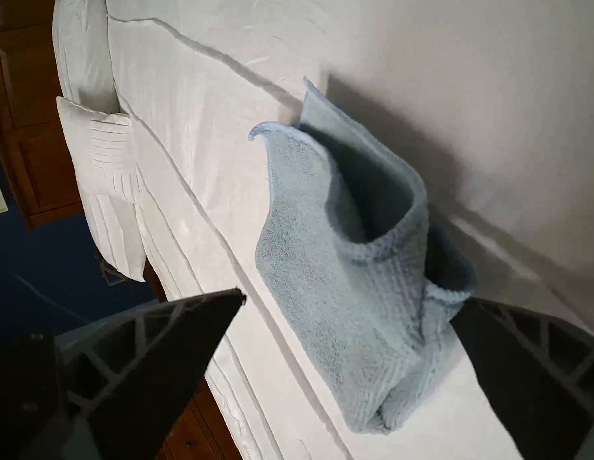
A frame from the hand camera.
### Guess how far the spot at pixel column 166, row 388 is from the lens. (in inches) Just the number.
3.1

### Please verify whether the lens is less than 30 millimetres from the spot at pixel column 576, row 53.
no

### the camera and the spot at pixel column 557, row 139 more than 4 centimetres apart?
yes

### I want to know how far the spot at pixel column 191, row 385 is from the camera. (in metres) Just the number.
0.089

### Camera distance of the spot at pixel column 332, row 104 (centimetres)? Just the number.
14.6

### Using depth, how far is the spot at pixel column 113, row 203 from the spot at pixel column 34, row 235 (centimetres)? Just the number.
107.3

